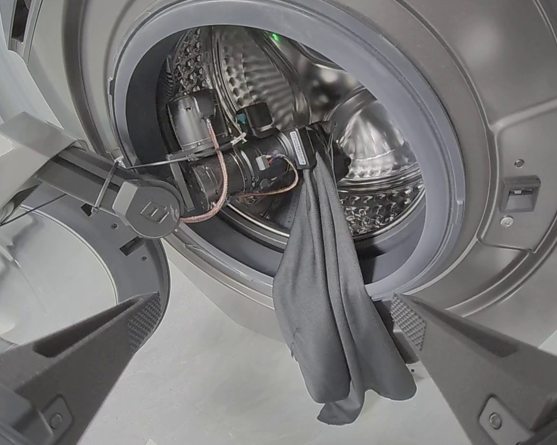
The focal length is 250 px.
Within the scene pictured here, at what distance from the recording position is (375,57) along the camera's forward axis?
3.53 inches

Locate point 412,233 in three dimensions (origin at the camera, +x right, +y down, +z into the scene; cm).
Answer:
(12.7, 1.4, 22.7)

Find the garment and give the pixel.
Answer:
(333, 301)

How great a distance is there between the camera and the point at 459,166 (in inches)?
4.41

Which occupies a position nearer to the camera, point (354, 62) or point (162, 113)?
point (354, 62)

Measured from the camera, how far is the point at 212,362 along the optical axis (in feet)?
2.04

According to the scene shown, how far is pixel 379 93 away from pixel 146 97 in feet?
0.70

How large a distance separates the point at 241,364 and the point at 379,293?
1.593 ft

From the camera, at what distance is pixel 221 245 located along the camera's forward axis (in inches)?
13.53

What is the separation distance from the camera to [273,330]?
540mm

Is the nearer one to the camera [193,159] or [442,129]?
[442,129]

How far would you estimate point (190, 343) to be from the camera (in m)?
0.68

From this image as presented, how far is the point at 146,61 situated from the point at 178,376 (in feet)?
2.42

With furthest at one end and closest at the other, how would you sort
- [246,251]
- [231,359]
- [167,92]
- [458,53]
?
[231,359] → [246,251] → [167,92] → [458,53]

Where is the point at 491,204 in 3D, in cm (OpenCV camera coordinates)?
(12.4, -0.4, 12.1)

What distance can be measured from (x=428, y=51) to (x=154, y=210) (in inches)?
8.36

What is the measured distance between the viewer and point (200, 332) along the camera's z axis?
0.70 metres

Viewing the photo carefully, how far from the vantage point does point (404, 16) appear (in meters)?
0.07
